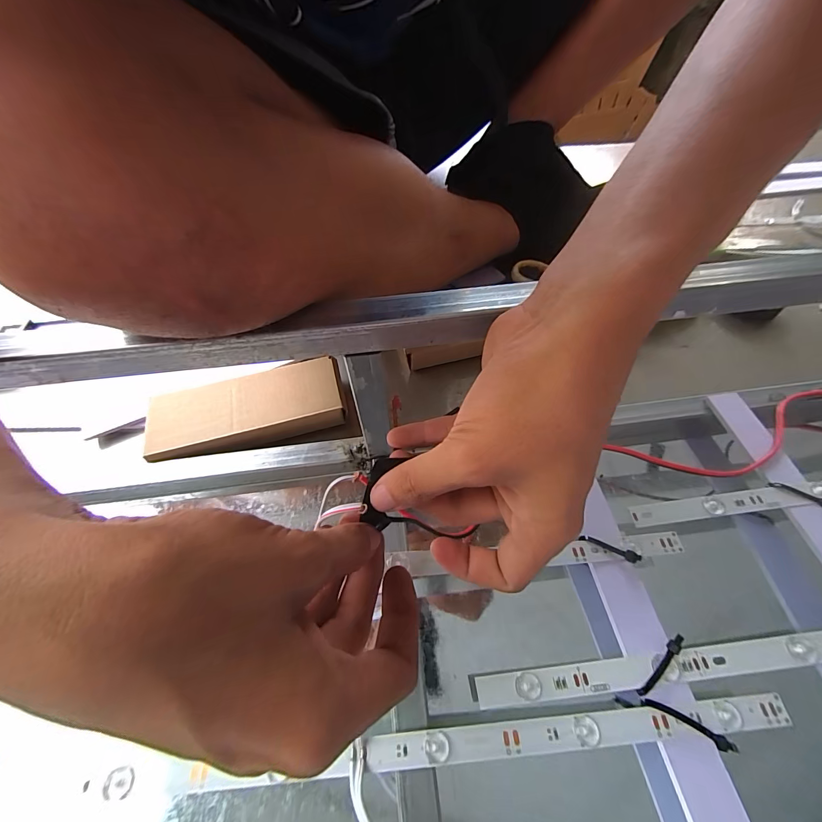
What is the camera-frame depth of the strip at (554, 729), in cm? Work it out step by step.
Opposite edges: (367, 756), (784, 710)
True size across the view ≈ 21.4 cm
Apparent size = √((784 − 367)² + (756 − 710)²) = 420 px
Focal length ≈ 370 px
Depth = focal length × true size / apparent size = 370 × 21.4 / 420 = 18.9 cm
